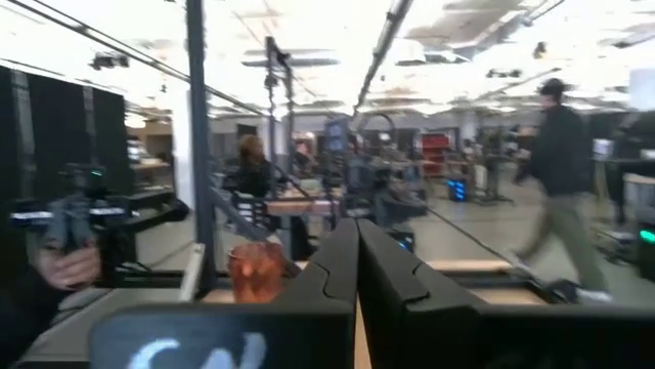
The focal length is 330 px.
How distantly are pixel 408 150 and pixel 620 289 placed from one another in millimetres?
2538

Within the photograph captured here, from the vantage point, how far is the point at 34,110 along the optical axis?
192.5 centimetres

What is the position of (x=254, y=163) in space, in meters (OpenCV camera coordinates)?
(-0.481, -0.116, 2.266)

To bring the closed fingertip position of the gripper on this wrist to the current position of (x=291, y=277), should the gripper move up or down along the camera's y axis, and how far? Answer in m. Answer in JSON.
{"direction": "down", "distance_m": 0.203}

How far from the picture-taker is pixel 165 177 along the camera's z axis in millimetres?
3969

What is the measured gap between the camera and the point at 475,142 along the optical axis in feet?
14.133

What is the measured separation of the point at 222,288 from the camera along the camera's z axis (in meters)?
0.747

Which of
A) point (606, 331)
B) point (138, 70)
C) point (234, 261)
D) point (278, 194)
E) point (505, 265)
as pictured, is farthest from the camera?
point (138, 70)

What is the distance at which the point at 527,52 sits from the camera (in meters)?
4.047

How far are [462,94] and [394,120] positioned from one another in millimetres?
912

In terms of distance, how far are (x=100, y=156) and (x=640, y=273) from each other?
4097mm

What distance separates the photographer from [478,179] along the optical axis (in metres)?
4.302

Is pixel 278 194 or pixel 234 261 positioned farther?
pixel 278 194

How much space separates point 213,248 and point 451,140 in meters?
4.097

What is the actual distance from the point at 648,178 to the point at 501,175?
1.737m

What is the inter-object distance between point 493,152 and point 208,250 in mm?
4339

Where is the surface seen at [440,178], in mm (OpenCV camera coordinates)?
(1500, -22, 4329)

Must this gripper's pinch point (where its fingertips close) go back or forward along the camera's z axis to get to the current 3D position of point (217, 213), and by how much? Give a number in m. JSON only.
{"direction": "forward", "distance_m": 0.662}

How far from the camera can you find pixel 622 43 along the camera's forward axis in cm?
359.9

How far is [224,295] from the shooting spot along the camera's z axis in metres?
0.715

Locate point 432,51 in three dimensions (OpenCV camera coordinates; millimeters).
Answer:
(1317, -1579, 4076)

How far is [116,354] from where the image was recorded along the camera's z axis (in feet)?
0.120

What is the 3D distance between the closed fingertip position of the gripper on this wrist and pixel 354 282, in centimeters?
4.4

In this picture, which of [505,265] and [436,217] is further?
[436,217]

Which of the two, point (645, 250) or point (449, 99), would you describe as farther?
point (449, 99)

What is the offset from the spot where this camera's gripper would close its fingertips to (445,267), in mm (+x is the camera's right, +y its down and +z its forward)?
(277, 188, 685)

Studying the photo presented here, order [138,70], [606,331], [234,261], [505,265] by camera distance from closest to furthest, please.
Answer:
[606,331]
[234,261]
[505,265]
[138,70]
